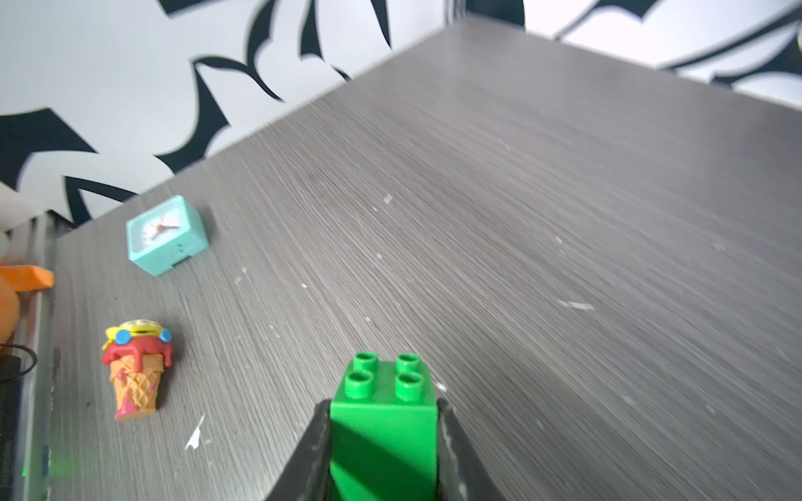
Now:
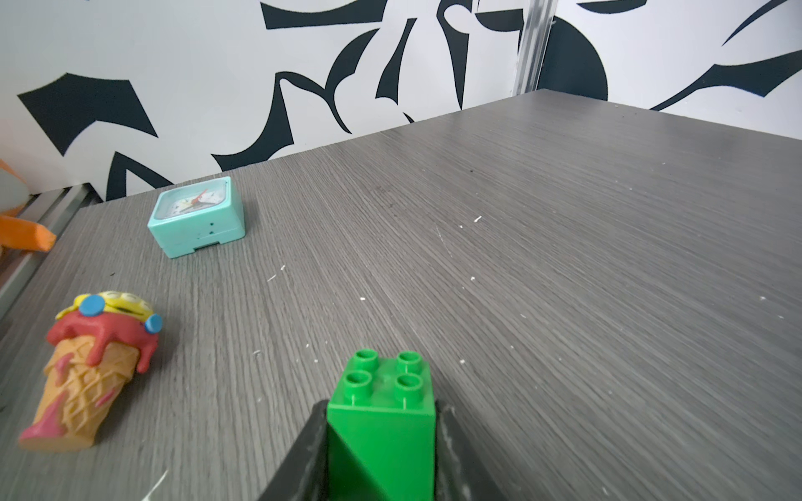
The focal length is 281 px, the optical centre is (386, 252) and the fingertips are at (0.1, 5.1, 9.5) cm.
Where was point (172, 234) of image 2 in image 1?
[152, 260]
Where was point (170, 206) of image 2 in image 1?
[140, 233]
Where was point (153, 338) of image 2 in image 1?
[168, 344]
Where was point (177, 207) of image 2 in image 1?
[146, 233]
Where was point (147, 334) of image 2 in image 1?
[163, 343]
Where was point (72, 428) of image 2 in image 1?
[142, 406]
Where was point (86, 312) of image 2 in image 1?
[121, 342]
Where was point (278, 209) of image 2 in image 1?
[230, 213]
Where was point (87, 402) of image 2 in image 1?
[144, 391]
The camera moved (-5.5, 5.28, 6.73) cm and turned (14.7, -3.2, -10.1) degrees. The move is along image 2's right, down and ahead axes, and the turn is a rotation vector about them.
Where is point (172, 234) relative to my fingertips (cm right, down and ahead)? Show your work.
In image 1: (152, 260)
Lens distortion: small
Corrected for the turn = (152, 260) rotated by (-14.7, 3.2, 10.1) degrees = (169, 292)
Disparity in y = 292 - 234 = 58 px
Pixels from centre = 292 - 252 = 40 px
Depth = (focal length * move down - pixels from centre * move ahead) / disparity = (281 * 5.28 - 40 * 6.73) / 58 = (1483.68 - 269.2) / 58 = 1214.48 / 58 = 20.9 cm
Right of the camera = (x - centre x) * depth / focal length = (172 - 386) * 20.9 / 281 = -15.9 cm
Down from the camera = (y - centre y) * depth / focal length = (234 - 252) * 20.9 / 281 = -1.3 cm
Offset = (right, down, depth) - fingertips = (-15.9, -1.3, 20.9) - (0.1, 5.1, 9.5) = (-16.0, -6.4, 11.4) cm
Would closing now pinch that exact spot? no
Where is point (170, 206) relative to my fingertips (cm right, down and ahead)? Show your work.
In image 1: (140, 233)
Lens distortion: small
Corrected for the turn = (140, 233) rotated by (-14.7, 3.2, 10.1) degrees = (168, 265)
Disparity in y = 265 - 206 = 59 px
Pixels from centre = 265 - 252 = 13 px
Depth = (focal length * move down - pixels from centre * move ahead) / disparity = (281 * 5.28 - 13 * 6.73) / 59 = (1483.68 - 87.49) / 59 = 1396.19 / 59 = 23.7 cm
Right of the camera ≈ -18.3 cm
Down from the camera ≈ -3.7 cm
Offset = (right, down, depth) - fingertips = (-18.3, -3.7, 23.7) - (0.1, 5.1, 9.5) = (-18.4, -8.8, 14.2) cm
Would closing now pinch that exact spot? no
